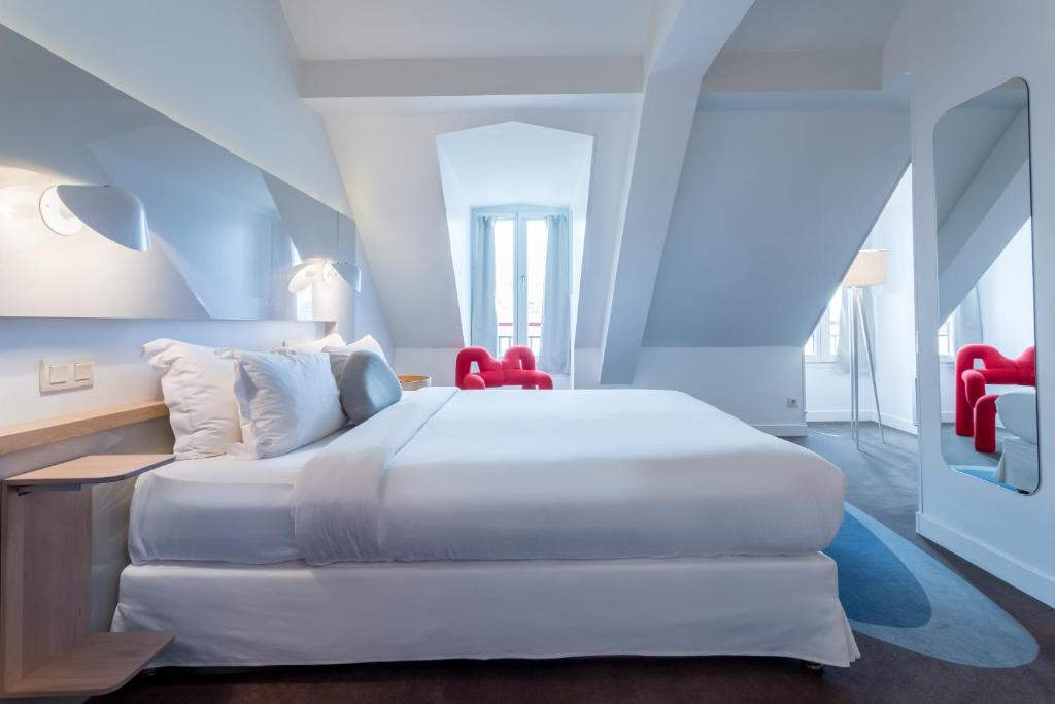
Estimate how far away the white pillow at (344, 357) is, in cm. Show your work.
Endpoints: (331, 371), (382, 348)
Real size ≈ 26.4 cm
Size in the image = √((382 − 331)² + (371 − 348)²) = 56 px
Focal length ≈ 550 px
Depth = focal length × real size ÷ size in the image = 550 × 26.4 ÷ 56 = 259.3 cm
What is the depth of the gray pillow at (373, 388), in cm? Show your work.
Endpoints: (349, 354), (381, 411)
Real size ≈ 28.0 cm
Size in the image = √((381 − 349)² + (411 − 354)²) = 65 px
Depth = focal length × real size ÷ size in the image = 550 × 28.0 ÷ 65 = 236.9 cm
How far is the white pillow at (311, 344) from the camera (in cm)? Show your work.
Endpoints: (274, 350), (342, 337)
Real size ≈ 35.6 cm
Size in the image = √((342 − 274)² + (350 − 337)²) = 69 px
Depth = focal length × real size ÷ size in the image = 550 × 35.6 ÷ 69 = 283.8 cm
